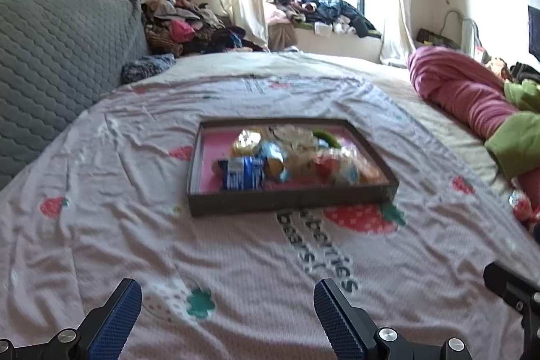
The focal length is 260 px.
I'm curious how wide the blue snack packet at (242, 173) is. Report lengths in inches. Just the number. 2.1
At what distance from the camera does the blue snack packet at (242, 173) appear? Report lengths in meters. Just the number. 0.331
